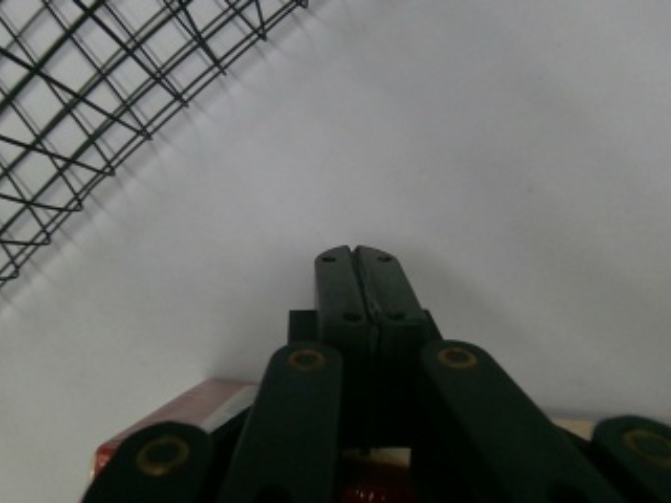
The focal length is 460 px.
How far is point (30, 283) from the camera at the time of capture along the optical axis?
0.13 m

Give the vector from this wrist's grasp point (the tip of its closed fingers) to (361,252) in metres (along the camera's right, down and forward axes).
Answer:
(0.003, -0.006, 0.006)

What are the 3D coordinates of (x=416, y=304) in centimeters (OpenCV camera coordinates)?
(1.4, 0.9, 8.0)

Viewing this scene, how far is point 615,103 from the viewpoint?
11.8 cm

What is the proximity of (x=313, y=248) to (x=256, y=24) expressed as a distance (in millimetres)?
64

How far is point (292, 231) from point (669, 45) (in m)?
0.11

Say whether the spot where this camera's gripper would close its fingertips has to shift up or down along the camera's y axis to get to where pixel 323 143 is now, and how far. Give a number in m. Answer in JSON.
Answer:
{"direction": "up", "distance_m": 0.036}

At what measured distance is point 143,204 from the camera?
125 mm

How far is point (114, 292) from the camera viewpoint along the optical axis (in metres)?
0.12

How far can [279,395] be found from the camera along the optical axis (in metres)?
0.06

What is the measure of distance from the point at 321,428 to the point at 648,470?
0.120ft

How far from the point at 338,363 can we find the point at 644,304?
0.09 m

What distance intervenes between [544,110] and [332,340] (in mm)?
86

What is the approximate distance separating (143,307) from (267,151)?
55 mm

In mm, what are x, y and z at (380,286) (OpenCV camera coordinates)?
(8, 6, 86)

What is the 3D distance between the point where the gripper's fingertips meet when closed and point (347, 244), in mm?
12

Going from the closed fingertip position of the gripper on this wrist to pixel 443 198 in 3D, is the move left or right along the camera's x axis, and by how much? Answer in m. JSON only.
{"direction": "right", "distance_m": 0.025}

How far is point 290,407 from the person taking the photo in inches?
2.31

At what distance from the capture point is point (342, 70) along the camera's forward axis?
0.12 metres

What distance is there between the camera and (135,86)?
12.5 centimetres

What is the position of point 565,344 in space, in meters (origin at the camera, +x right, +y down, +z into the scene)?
(0.058, 0.024, 0.117)

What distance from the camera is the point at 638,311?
11.6 cm
